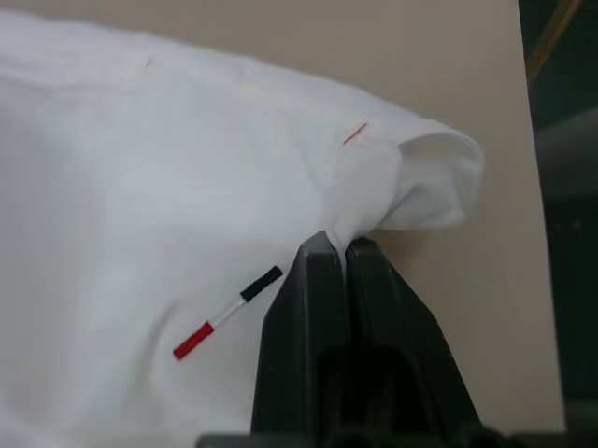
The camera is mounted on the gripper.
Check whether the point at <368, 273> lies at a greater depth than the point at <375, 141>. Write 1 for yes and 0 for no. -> 0
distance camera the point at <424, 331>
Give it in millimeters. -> Approximately 65 mm.
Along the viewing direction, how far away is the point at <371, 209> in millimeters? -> Approximately 88 mm.
